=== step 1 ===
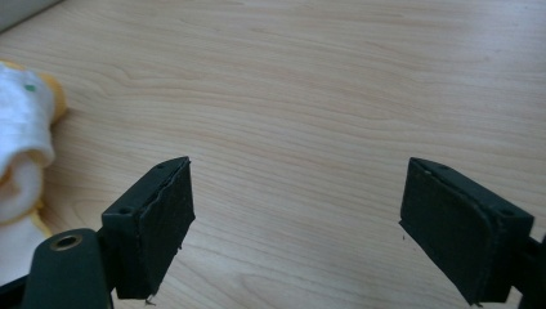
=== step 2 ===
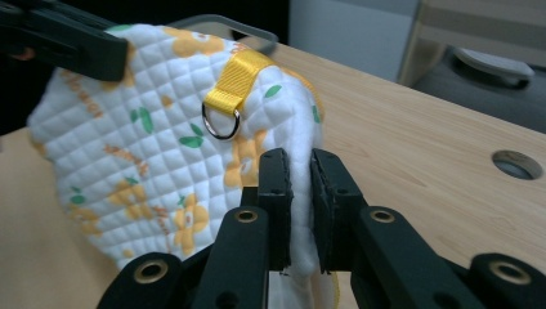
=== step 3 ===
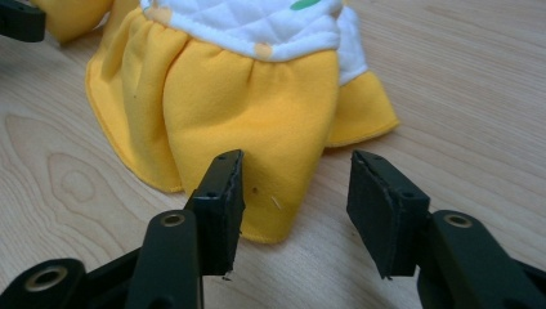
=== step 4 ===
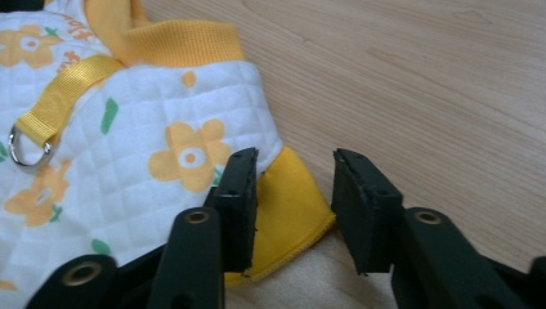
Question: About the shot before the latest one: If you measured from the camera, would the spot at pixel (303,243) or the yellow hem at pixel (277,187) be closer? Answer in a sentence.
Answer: Between the spot at pixel (303,243) and the yellow hem at pixel (277,187), the lens is nearest to the yellow hem at pixel (277,187).

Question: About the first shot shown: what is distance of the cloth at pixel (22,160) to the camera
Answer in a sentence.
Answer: The estimated depth of the cloth at pixel (22,160) from the camera is 143 mm.

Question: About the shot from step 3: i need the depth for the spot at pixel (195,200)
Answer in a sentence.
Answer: The range from the camera to the spot at pixel (195,200) is 69 mm.

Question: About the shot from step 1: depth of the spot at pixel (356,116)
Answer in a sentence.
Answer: The estimated depth of the spot at pixel (356,116) from the camera is 196 mm.

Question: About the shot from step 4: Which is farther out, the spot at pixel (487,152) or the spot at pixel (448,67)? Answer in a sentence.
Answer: Depth comparison of the spot at pixel (487,152) and the spot at pixel (448,67): the farther is the spot at pixel (448,67).

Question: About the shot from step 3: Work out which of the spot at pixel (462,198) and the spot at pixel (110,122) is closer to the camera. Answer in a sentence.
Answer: Between the spot at pixel (110,122) and the spot at pixel (462,198), the nearer to the camera turns out to be the spot at pixel (462,198).

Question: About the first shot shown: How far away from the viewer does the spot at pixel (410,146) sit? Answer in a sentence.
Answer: In camera coordinates, the spot at pixel (410,146) has a depth of 176 mm.

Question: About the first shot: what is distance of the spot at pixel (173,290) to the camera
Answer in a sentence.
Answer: In camera coordinates, the spot at pixel (173,290) has a depth of 135 mm.

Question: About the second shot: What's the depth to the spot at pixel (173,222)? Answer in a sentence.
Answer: The spot at pixel (173,222) lies at roughly 171 mm from the camera.

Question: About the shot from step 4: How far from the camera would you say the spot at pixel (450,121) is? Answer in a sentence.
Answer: From the lens, the spot at pixel (450,121) is about 127 mm away.

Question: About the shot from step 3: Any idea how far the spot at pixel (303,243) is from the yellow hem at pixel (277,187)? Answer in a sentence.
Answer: The vector from the spot at pixel (303,243) to the yellow hem at pixel (277,187) has a length of 35 mm.

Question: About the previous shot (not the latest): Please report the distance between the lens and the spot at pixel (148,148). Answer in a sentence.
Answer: From where the picture was taken, the spot at pixel (148,148) is about 120 mm away.

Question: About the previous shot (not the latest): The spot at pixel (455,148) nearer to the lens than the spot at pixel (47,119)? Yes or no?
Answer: Yes.

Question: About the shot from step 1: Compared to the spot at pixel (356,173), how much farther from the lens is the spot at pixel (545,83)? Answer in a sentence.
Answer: Behind the spot at pixel (356,173), at a greater camera distance, sits the spot at pixel (545,83), by 32 mm.

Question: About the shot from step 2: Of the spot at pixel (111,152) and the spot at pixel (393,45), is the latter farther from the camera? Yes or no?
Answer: Yes.

